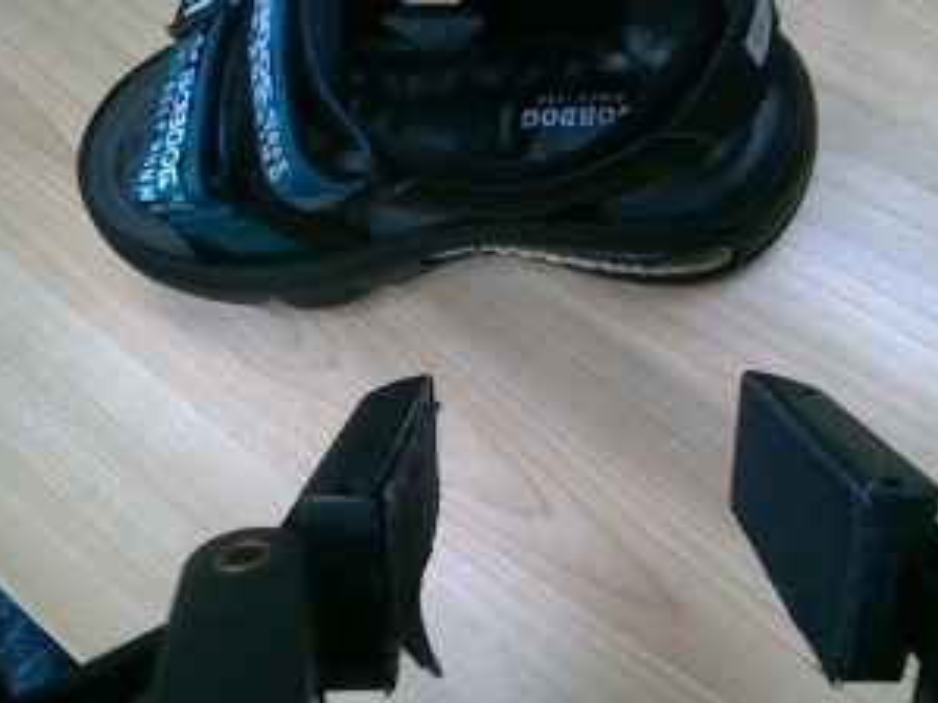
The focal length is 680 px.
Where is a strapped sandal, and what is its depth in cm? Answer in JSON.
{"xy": [349, 142], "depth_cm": 12.3}
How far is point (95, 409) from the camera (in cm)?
21.2
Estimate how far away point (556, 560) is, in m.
0.184
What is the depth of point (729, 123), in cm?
12.4
